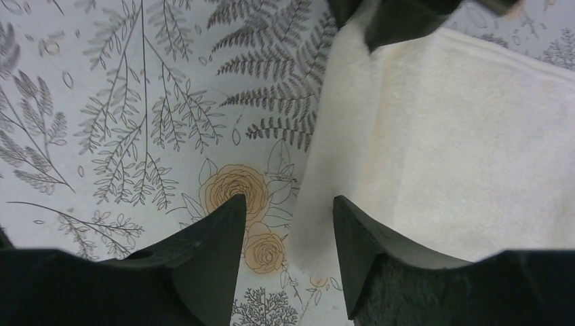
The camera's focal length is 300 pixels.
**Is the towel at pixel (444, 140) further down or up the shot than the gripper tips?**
The towel at pixel (444, 140) is further up in the shot.

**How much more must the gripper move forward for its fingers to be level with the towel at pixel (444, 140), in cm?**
It's 5.8 centimetres.

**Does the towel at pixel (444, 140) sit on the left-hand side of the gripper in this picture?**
no

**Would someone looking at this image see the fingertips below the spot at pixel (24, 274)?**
No.

